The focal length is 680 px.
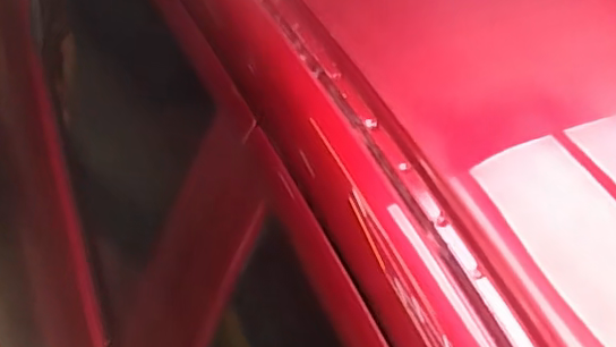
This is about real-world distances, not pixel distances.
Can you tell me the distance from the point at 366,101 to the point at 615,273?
29.49 inches

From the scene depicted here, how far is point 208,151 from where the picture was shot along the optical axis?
682 millimetres

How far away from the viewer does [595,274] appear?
1161 mm

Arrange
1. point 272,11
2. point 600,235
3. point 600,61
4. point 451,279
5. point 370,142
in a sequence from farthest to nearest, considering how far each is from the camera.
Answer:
point 600,235 > point 272,11 > point 600,61 > point 370,142 > point 451,279

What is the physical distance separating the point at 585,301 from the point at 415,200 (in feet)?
2.419

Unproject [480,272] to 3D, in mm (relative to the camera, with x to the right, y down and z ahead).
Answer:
(125, 71, 506)

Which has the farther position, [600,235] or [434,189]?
[600,235]

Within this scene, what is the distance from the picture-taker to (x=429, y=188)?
1.801 feet

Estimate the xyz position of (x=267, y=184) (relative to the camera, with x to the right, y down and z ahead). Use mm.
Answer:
(-36, 9, 604)

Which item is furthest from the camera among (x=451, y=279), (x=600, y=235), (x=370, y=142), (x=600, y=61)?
(x=600, y=235)

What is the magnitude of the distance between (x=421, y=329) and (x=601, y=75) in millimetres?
297

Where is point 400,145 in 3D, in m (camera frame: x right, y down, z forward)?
(0.077, -0.024, 0.574)

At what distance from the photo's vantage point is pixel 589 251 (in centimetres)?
116.2

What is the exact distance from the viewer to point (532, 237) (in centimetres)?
119.0

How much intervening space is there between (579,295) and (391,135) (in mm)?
730

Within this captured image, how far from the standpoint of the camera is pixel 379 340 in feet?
1.852

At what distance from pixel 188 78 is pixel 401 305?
158.0cm

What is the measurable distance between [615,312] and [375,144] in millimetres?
747

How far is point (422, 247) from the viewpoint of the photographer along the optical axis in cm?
53.1

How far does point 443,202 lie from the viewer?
0.537m

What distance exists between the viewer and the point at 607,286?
45.32 inches

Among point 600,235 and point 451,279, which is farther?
point 600,235
